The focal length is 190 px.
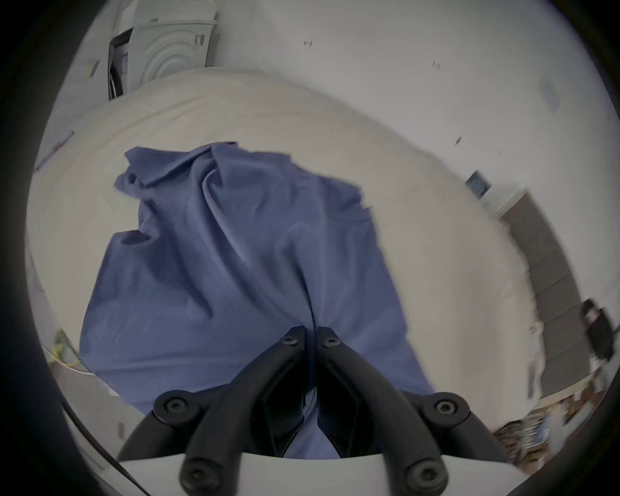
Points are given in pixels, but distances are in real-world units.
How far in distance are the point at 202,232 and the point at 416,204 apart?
404mm

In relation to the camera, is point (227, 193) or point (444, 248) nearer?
point (227, 193)

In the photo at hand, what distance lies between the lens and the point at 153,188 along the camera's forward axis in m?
0.169

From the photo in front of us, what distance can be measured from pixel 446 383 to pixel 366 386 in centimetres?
26.2

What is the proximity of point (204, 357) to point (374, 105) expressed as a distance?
1170 millimetres

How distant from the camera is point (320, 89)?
2.674ft

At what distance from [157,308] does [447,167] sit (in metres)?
1.259

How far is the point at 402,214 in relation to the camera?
12.80 inches

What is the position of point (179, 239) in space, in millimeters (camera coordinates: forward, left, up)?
(156, 125, 8)

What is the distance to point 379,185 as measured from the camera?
34.9 centimetres

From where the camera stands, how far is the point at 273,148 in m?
0.298

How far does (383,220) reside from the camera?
293 millimetres

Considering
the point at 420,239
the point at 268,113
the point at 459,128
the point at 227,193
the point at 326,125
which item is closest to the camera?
the point at 227,193

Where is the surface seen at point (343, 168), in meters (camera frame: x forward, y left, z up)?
(0.333, -0.063, 0.149)

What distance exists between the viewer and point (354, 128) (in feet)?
1.675

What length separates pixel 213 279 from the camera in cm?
14.8

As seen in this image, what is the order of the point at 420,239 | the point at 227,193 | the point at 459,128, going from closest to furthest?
the point at 227,193, the point at 420,239, the point at 459,128

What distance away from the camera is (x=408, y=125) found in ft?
2.654

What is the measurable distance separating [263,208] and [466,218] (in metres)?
0.636

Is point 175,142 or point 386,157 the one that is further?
point 386,157

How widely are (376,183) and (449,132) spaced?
90.8 cm

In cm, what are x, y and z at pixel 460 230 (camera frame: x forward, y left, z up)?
(41.1, -41.0, 4.8)

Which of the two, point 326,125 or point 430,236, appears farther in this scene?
point 326,125
